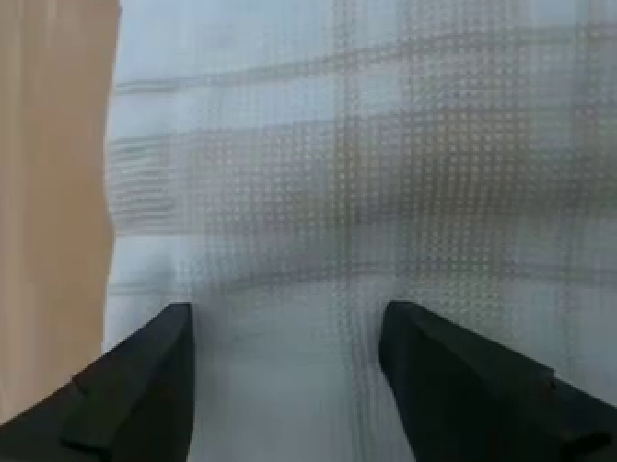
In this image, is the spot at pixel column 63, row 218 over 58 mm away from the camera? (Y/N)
Y.

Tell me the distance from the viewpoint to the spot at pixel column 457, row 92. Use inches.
Close to 4.2 in.

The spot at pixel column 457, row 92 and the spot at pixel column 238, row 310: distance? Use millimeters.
Roughly 55 mm in a straight line.

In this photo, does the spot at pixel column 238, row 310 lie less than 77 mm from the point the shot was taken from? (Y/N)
N.

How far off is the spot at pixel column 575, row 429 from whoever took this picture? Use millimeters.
It's about 66 mm away.

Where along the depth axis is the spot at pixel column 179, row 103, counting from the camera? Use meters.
Maybe 0.116 m.

